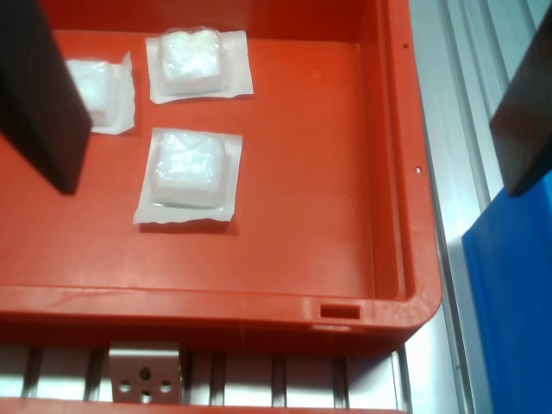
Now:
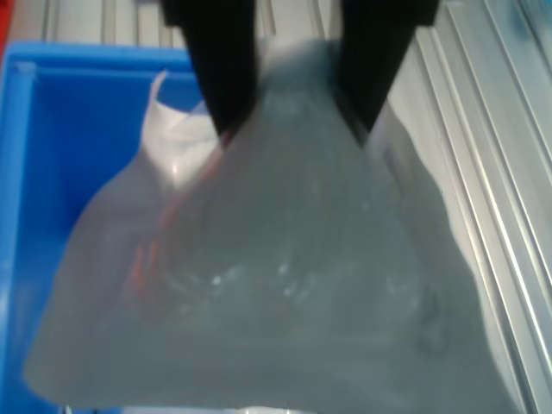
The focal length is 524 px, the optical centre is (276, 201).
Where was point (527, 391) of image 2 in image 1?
out of view
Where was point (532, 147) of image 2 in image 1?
out of view
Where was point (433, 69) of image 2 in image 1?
out of view
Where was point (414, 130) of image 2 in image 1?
out of view
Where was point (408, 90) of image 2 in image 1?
out of view
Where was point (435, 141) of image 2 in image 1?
out of view
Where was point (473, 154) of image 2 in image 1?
out of view
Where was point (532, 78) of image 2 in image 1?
out of view
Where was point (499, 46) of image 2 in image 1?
out of view
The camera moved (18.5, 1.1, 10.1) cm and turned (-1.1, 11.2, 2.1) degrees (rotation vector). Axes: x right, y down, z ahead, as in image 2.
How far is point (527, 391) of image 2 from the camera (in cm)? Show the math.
Match in image 1: out of view, so can't triangulate
Estimated depth ≈ 31.5 cm
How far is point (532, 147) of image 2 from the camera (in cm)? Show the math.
Match in image 1: out of view, so can't triangulate
Estimated depth ≈ 40.7 cm
